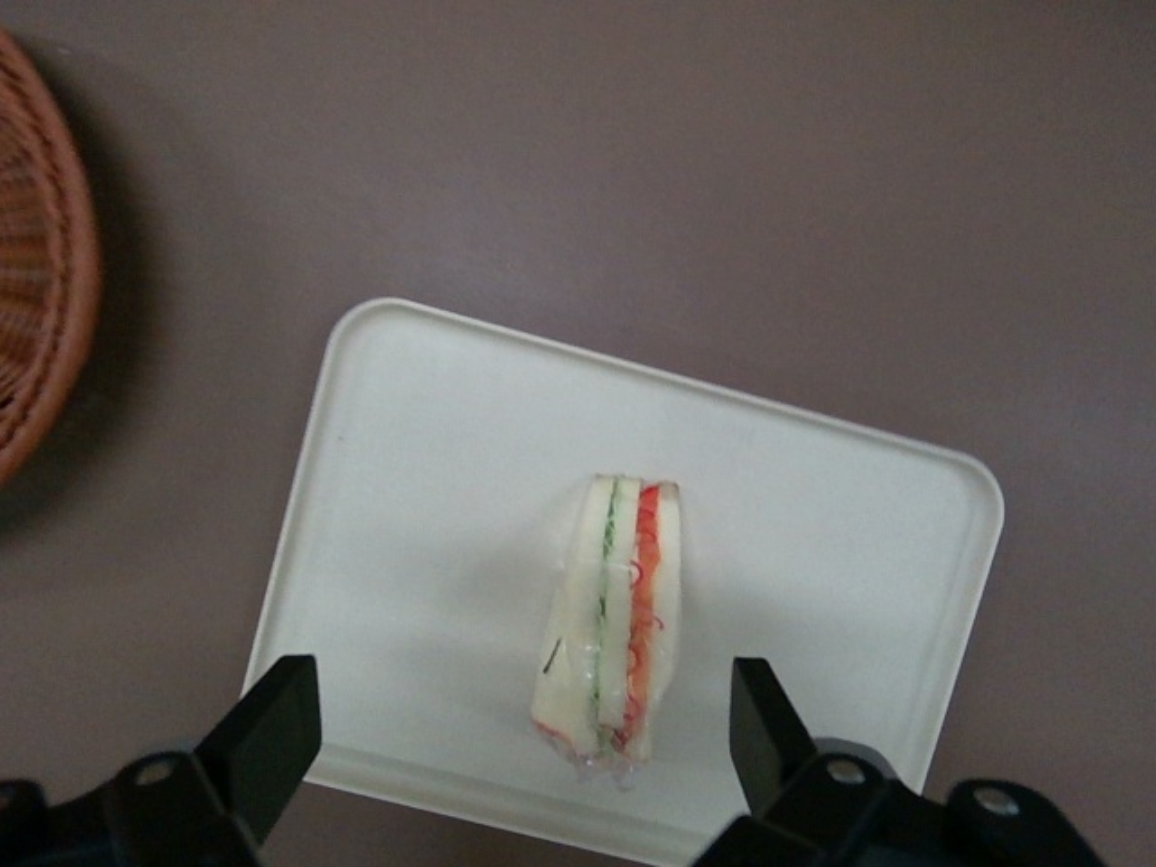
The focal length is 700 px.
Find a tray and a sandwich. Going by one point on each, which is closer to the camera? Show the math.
Tray: at (436, 470), depth ~ 38.3 cm
Sandwich: at (618, 616), depth ~ 34.7 cm
Comparison: 34.7 < 38.3
Answer: sandwich
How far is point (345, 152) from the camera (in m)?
0.375
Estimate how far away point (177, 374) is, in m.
0.376
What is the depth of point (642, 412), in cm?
38.5
